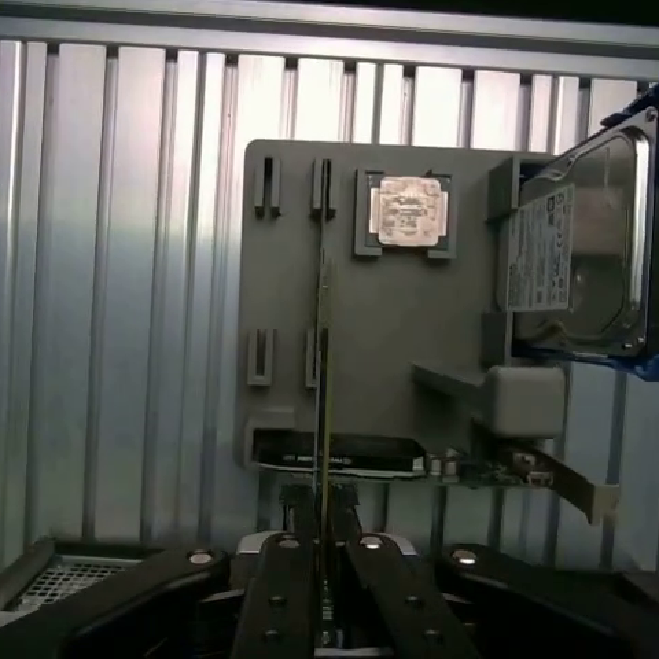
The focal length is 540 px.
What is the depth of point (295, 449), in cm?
29.6
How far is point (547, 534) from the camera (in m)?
0.37
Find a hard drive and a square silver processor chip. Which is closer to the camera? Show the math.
Hard drive: at (596, 218), depth ≈ 23.9 cm
Square silver processor chip: at (407, 206), depth ≈ 33.8 cm
Comparison: 23.9 < 33.8
Answer: hard drive
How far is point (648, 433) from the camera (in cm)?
37.0
